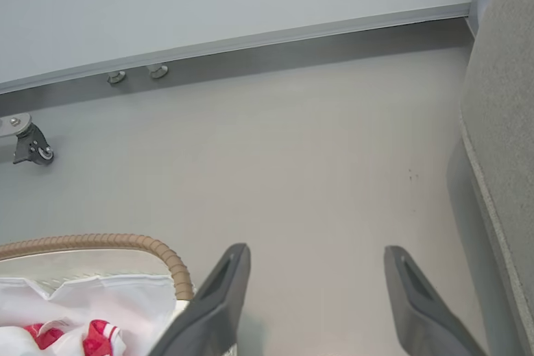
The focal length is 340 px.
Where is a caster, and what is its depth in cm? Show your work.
Pixel: (31, 146)
Opposite edges: (33, 162), (35, 124)
Span in the image = sqrt((35 - 33)**2 + (162 - 124)**2) = 38 px
Actual span ~ 6.4 cm
Distance = focal length * actual span / span in the image = 340 * 6.4 / 38 = 57.3 cm
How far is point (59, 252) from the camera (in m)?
0.292
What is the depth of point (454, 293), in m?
0.357
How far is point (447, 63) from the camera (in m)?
0.537
